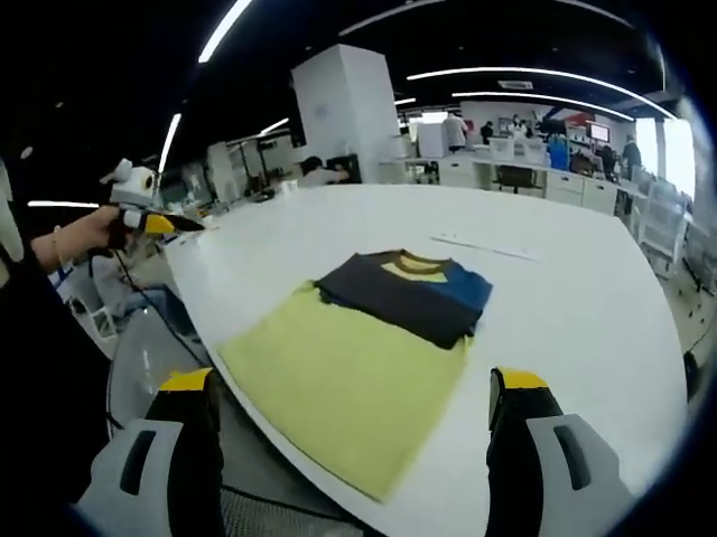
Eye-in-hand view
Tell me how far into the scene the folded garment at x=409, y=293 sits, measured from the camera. About 0.420 meters
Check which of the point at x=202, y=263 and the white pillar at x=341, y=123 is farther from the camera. The white pillar at x=341, y=123
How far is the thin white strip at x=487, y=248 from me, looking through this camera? About 0.511 meters
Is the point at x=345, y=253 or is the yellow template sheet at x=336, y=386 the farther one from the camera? The point at x=345, y=253
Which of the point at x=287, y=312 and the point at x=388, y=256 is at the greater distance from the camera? The point at x=388, y=256
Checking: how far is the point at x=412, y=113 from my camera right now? About 5.090 meters
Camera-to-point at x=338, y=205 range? About 1.074 meters
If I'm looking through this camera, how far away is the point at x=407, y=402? About 0.247 meters
